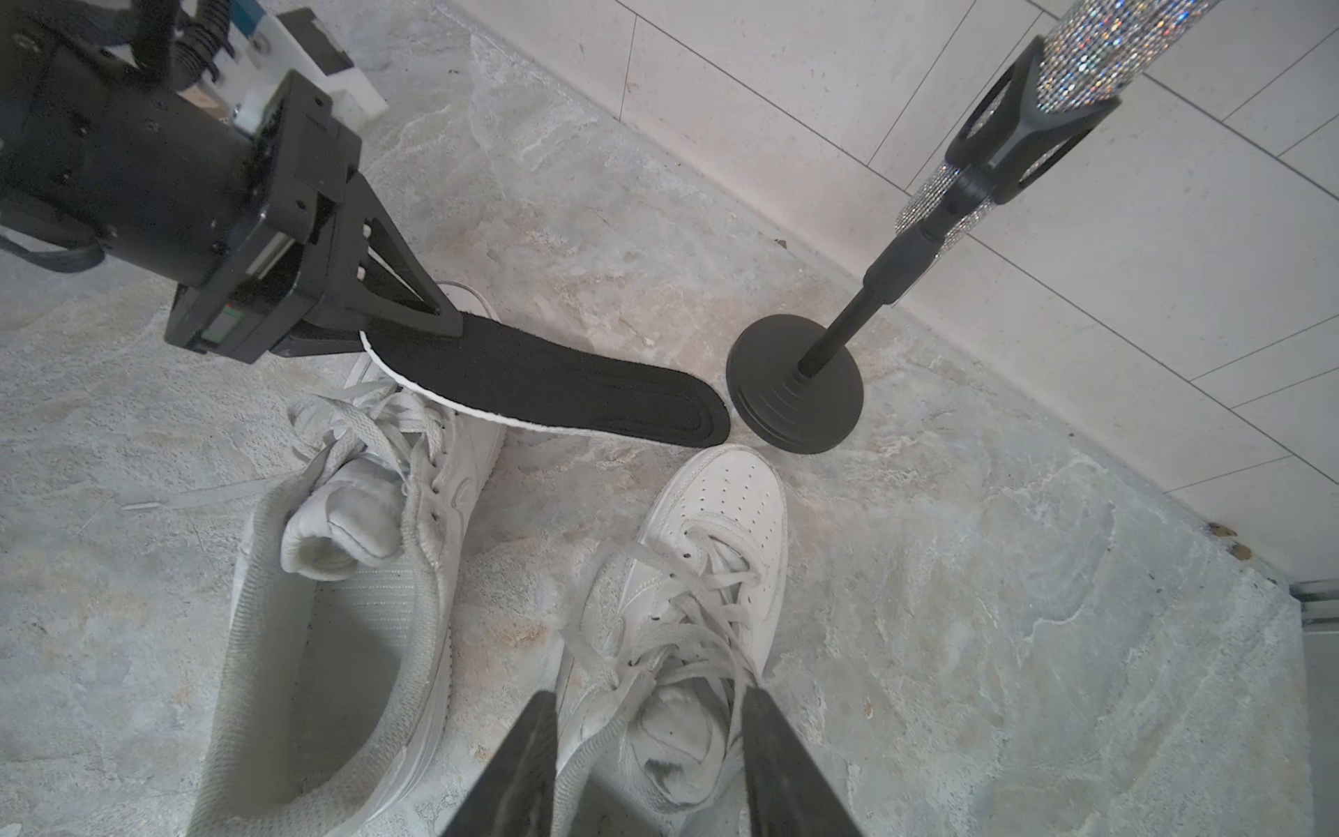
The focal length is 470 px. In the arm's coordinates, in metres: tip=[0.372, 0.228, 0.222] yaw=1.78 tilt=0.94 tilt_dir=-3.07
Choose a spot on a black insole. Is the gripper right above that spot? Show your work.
Black insole: at (550, 385)
Where the gripper would land: (582, 701)
Offset right in the image ≈ -0.034 m
Offset up in the image ≈ 0.146 m
Image right, in the arm's axes = (cos(yaw), sin(yaw)) = (cos(1.78), sin(1.78)) = (-0.208, 0.978)
Image up, in the arm's axes = (-sin(yaw), cos(yaw)) = (-0.978, -0.208)
Move = offset right * image right + offset up * image up = -0.034 * (-0.208, 0.978) + 0.146 * (-0.978, -0.208) = (-0.136, -0.064) m
Goal = tip + move = (0.372, 0.228) + (-0.136, -0.064) = (0.236, 0.164) m
Length of the move = sqrt((-0.136)^2 + (-0.064)^2) = 0.150 m
Lined up (within 0.02 m)? 0.150 >= 0.02, so no
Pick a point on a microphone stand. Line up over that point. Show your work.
Microphone stand: at (797, 397)
Where the gripper would land: (582, 701)
Offset right in the image ≈ 0.153 m
Offset up in the image ≈ 0.203 m
Image right, in the arm's axes = (cos(yaw), sin(yaw)) = (cos(1.78), sin(1.78)) = (-0.208, 0.978)
Image up, in the arm's axes = (-sin(yaw), cos(yaw)) = (-0.978, -0.208)
Move = offset right * image right + offset up * image up = 0.153 * (-0.208, 0.978) + 0.203 * (-0.978, -0.208) = (-0.230, 0.107) m
Goal = tip + move = (0.372, 0.228) + (-0.230, 0.107) = (0.142, 0.335) m
Length of the move = sqrt((-0.230)^2 + 0.107^2) = 0.254 m
Lined up already (within 0.02 m)? 0.254 >= 0.02, so no
